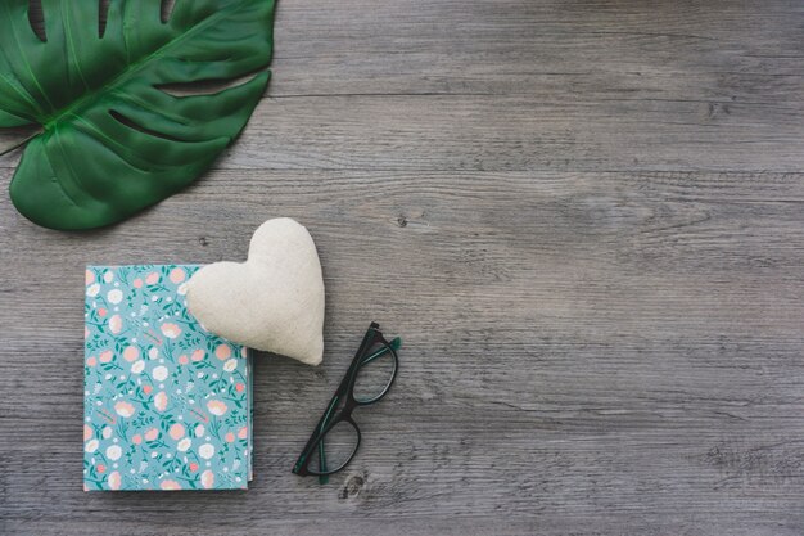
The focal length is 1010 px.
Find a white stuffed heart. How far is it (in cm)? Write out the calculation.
Pixel: (266, 294)
Opposite edges: (188, 303), (323, 287)
Apparent span = sqrt((323 - 188)^2 + (303 - 287)^2) = 136 px
Actual span: about 11.1 cm
Depth = focal length * actual span / apparent span = 1010 * 11.1 / 136 = 82.4 cm
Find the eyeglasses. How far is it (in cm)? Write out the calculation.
Pixel: (346, 401)
Opposite edges: (312, 474), (397, 337)
Apparent span = sqrt((397 - 312)^2 + (474 - 337)^2) = 161 px
Actual span: about 13.9 cm
Depth = focal length * actual span / apparent span = 1010 * 13.9 / 161 = 87.2 cm
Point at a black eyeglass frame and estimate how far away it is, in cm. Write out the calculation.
Pixel: (348, 402)
Opposite edges: (305, 476), (384, 337)
Apparent span = sqrt((384 - 305)^2 + (476 - 337)^2) = 160 px
Actual span: about 13.6 cm
Depth = focal length * actual span / apparent span = 1010 * 13.6 / 160 = 85.8 cm
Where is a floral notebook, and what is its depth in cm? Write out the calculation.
Pixel: (161, 388)
Opposite edges: (125, 268), (189, 489)
Apparent span = sqrt((189 - 125)^2 + (489 - 268)^2) = 230 px
Actual span: about 19.3 cm
Depth = focal length * actual span / apparent span = 1010 * 19.3 / 230 = 84.8 cm
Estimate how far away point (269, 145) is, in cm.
88.3
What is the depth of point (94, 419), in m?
0.853
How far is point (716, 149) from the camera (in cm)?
88.2
